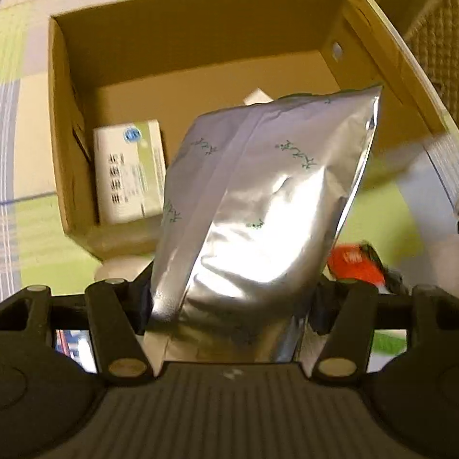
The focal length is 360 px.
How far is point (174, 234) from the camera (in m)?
0.120
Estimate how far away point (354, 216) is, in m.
0.384
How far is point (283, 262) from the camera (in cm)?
10.5
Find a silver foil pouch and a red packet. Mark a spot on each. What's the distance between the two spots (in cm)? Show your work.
Silver foil pouch: pixel (259, 199), depth ≈ 11.3 cm
Red packet: pixel (355, 259), depth ≈ 33.2 cm
Gap across the image ≈ 13.3 cm
Depth gap = 33.2 - 11.3 = 21.9 cm
Straight-line distance = √(gap across the image² + depth gap²) = √(13.3² + 21.9²) = 25.6 cm
